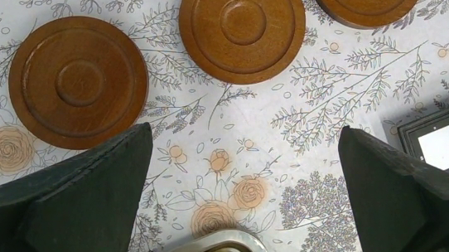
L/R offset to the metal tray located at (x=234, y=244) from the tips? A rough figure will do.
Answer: Left by 1 cm
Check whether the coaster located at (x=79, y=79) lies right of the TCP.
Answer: Nope
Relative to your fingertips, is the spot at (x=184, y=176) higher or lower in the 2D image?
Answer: Lower
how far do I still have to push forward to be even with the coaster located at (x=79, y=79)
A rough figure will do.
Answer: 11 cm
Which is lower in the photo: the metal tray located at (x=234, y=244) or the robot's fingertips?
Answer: The metal tray located at (x=234, y=244)
